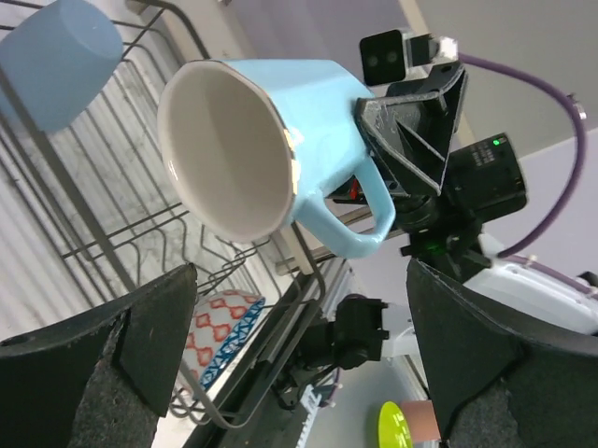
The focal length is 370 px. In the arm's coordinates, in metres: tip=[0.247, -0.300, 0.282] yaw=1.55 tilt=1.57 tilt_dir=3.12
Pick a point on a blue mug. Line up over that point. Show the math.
Blue mug: at (260, 137)
Where the gripper would land: (17, 386)
Gap right in the picture ≈ -0.029 m (as if seen from straight overhead; perspective puts the point's pixel right of the landing spot)
Gap up in the picture ≈ 0.059 m
Picture right, in the arm's axes = (cos(yaw), sin(yaw)) = (cos(1.55), sin(1.55)) = (0.021, 1.000)
Picture up, in the arm's axes = (-sin(yaw), cos(yaw)) = (-1.000, 0.021)
Move = gap right × picture right + gap up × picture up = -0.029 × (0.021, 1.000) + 0.059 × (-1.000, 0.021) = (-0.060, -0.028) m
New position = tip + move = (0.247, -0.300) + (-0.060, -0.028) = (0.187, -0.328) m
Length of the move = √((-0.060)² + (-0.028)²) = 0.066 m
Lined up before moving (within 0.02 m)? 0.066 ≥ 0.02, so no
